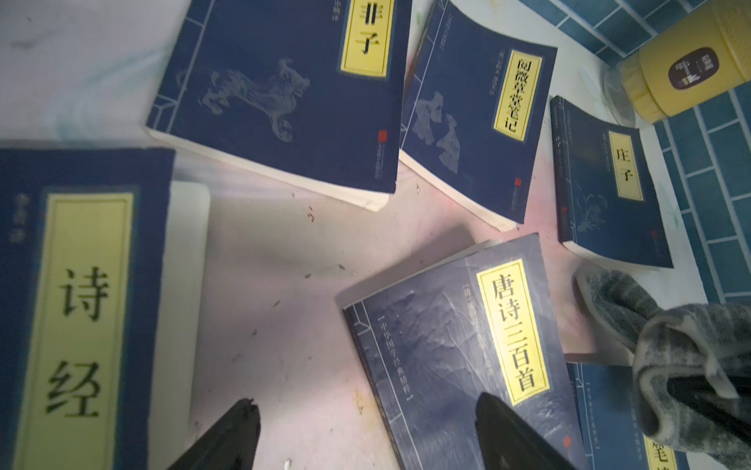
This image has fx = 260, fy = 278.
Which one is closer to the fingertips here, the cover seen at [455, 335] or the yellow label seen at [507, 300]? cover
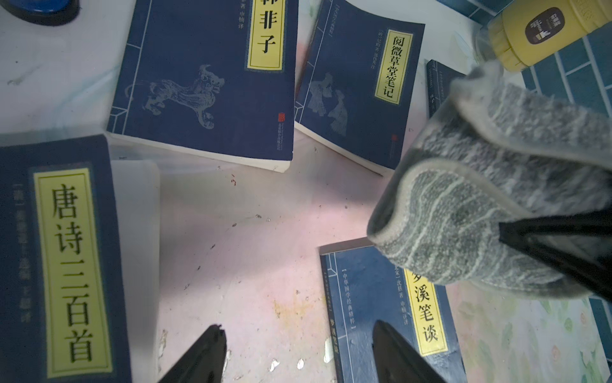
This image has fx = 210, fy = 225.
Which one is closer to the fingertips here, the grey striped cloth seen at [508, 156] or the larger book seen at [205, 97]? grey striped cloth
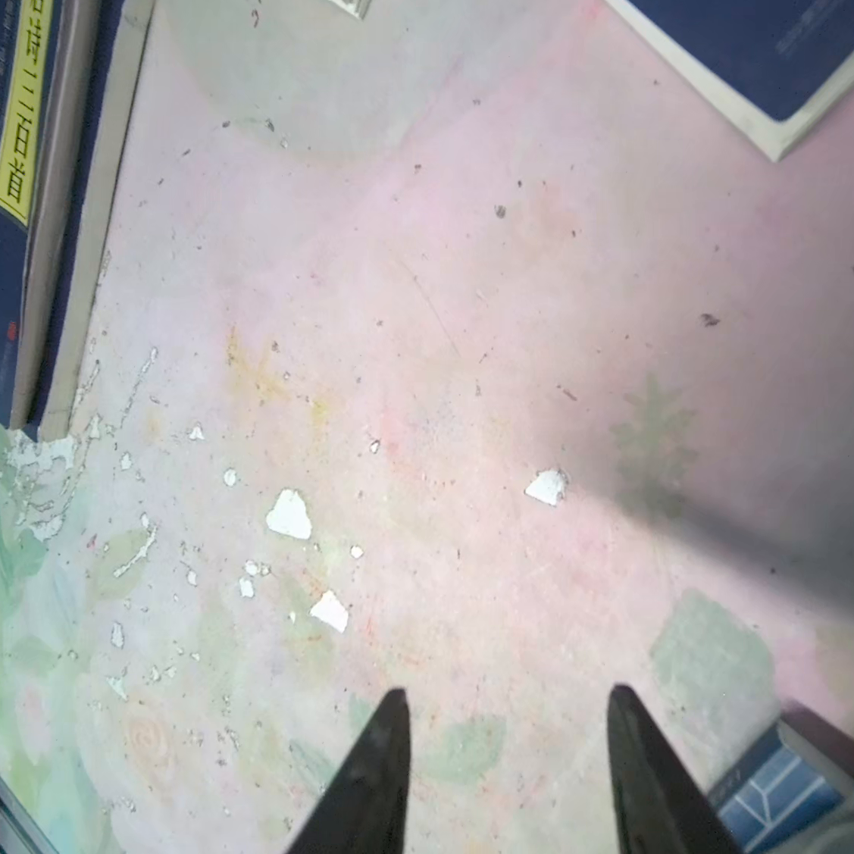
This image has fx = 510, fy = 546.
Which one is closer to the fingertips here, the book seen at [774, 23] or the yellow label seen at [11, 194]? book
